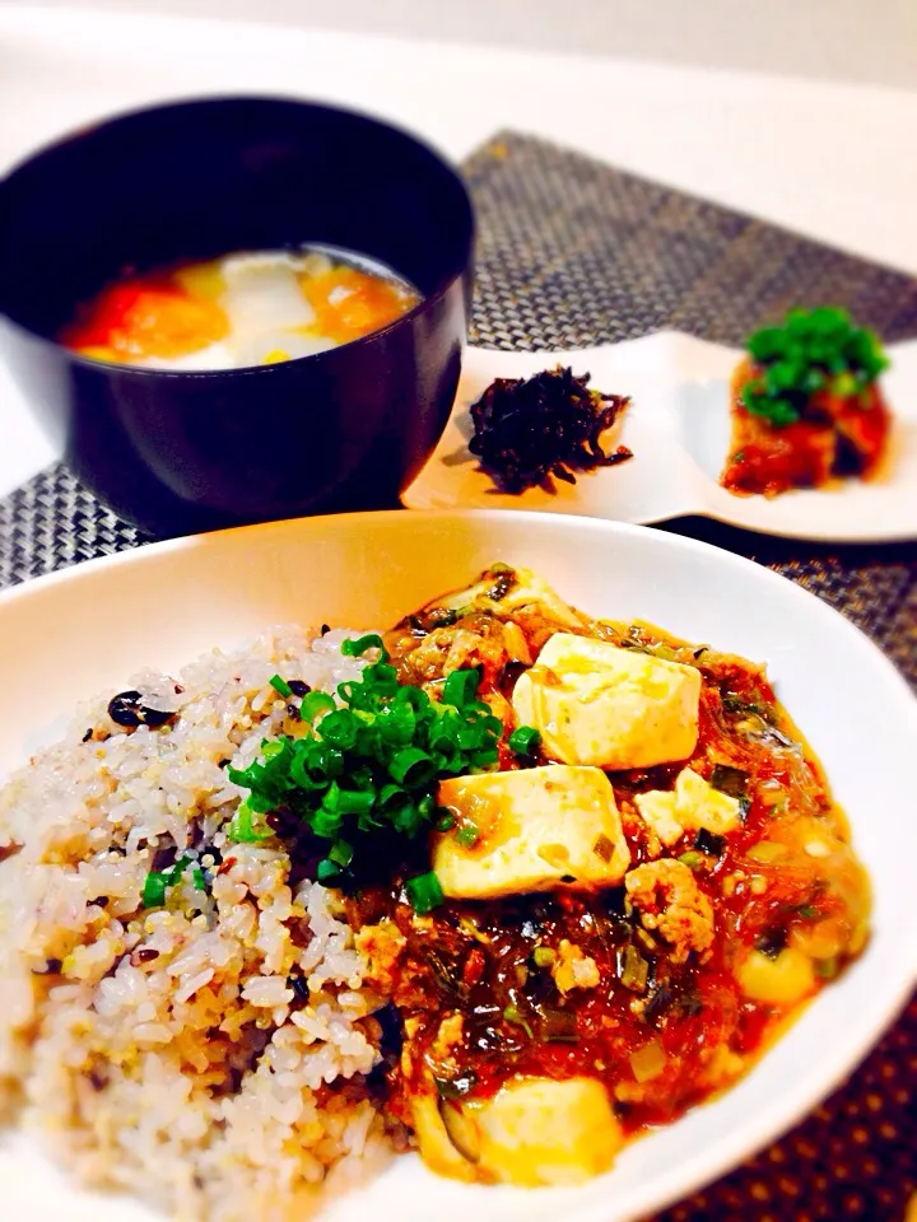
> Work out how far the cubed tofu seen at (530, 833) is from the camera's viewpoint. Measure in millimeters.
302 mm or so.
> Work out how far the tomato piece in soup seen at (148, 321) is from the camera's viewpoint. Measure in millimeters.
382 mm or so.
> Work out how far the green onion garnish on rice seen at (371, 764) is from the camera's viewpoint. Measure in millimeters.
308 mm or so.
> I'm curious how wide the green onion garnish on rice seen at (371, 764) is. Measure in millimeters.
It measures about 59 mm.
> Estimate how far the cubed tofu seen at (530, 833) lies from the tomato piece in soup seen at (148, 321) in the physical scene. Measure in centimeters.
Looks like 17.1 cm.
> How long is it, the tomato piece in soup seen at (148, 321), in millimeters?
Best guess, 41 mm.
